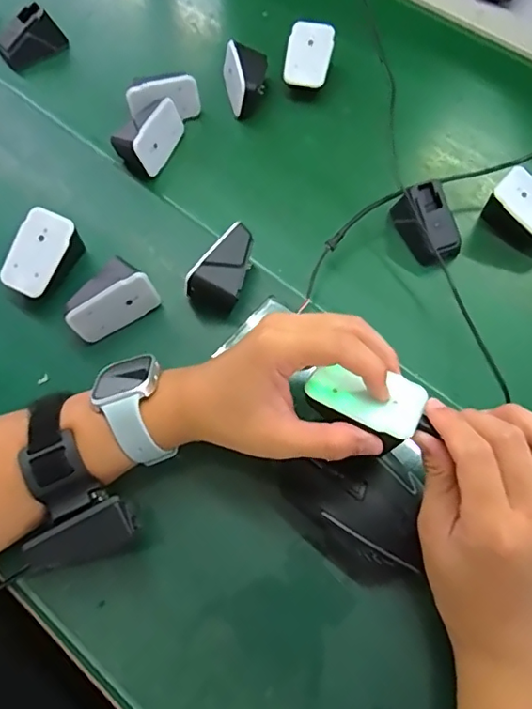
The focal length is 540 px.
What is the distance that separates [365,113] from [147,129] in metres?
0.217

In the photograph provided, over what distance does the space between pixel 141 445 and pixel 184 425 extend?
3.1 centimetres

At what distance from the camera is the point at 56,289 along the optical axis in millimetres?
466

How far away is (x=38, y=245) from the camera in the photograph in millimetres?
441

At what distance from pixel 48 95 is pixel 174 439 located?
0.466m

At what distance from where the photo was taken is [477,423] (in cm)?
29.7

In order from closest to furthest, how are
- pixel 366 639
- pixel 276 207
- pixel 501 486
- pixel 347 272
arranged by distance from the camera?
1. pixel 501 486
2. pixel 347 272
3. pixel 276 207
4. pixel 366 639

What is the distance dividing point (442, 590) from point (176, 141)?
1.442ft

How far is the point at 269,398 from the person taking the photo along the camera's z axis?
317mm

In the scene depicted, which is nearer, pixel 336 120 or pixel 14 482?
pixel 14 482

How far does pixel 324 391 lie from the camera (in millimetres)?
321

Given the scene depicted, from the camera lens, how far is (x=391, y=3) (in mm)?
567

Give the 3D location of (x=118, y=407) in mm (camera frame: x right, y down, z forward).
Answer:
(-91, 32, 342)

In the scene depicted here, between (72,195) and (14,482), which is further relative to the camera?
(72,195)

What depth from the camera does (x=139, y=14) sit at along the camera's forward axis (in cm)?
60.5

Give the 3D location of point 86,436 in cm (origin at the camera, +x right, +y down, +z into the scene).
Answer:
(-11.3, 5.1, 35.0)

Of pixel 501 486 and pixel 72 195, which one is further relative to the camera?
pixel 72 195

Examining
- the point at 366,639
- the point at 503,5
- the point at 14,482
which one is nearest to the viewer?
the point at 14,482

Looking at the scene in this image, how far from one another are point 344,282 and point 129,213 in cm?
21.1

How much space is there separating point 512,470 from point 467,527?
3.8cm

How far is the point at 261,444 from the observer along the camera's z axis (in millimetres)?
326

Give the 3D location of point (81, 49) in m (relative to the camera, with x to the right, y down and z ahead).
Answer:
(-0.209, -0.346, 0.601)

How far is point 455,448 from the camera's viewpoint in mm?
285
